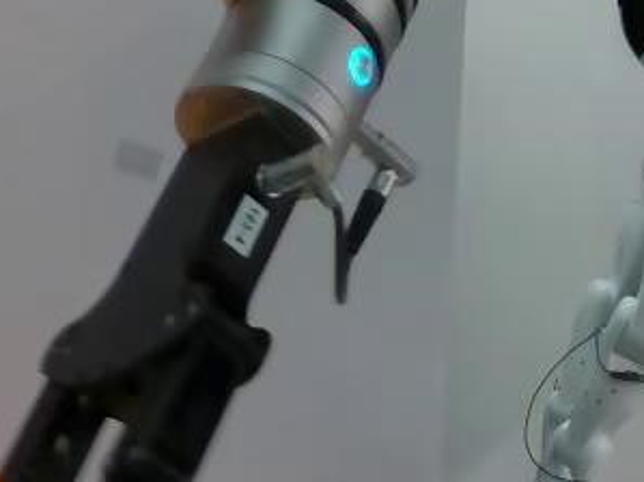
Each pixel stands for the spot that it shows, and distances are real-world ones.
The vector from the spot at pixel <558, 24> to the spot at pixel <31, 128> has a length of 1.54m.
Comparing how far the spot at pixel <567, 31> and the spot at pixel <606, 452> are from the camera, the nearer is the spot at pixel <606, 452>.
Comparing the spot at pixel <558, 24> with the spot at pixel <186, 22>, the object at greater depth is the spot at pixel <558, 24>.
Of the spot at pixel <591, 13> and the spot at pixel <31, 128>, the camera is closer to the spot at pixel <31, 128>.
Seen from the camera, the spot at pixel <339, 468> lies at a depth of 0.82m.
